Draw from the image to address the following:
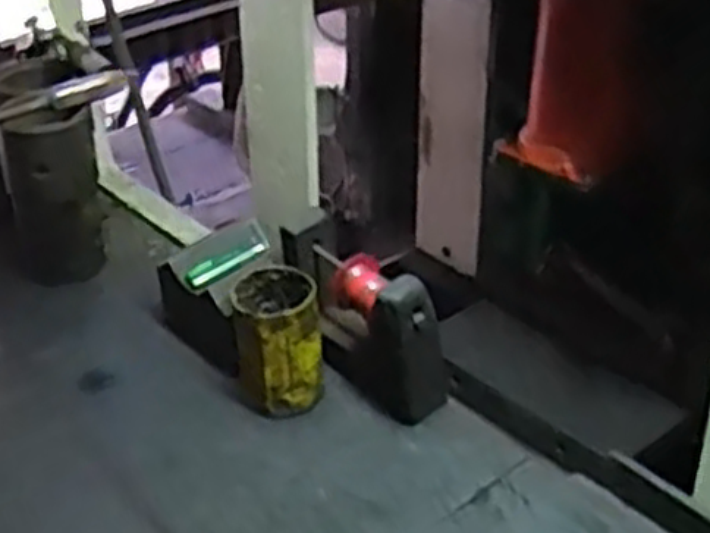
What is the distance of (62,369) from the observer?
0.982m

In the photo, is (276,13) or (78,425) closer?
(78,425)

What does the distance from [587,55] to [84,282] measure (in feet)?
1.905

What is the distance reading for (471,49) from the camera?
4.635ft

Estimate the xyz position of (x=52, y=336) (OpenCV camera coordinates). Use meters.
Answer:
(-0.309, 0.072, 1.033)

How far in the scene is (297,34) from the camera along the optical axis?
1.217 m

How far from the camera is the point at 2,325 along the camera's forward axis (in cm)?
108.8

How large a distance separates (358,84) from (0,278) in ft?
5.549

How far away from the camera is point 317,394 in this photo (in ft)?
3.102

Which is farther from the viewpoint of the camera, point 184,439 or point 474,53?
point 474,53

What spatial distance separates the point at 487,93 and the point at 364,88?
51.50 inches

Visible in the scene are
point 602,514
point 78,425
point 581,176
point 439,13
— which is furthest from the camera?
point 439,13

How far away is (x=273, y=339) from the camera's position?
88.6 cm

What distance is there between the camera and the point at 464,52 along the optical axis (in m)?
1.421

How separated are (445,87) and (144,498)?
806 millimetres

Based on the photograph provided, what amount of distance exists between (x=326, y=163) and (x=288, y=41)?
164.9cm

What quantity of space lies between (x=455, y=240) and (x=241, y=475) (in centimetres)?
74.0

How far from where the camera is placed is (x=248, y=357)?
3.031 ft

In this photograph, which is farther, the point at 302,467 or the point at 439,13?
the point at 439,13

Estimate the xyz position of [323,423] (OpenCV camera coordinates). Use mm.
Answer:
(-29, 141, 927)

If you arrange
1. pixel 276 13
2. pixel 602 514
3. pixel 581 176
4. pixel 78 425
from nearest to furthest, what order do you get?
pixel 602 514 < pixel 78 425 < pixel 581 176 < pixel 276 13

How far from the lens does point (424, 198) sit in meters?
1.558

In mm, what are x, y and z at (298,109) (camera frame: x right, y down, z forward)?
(-69, -193, 1261)
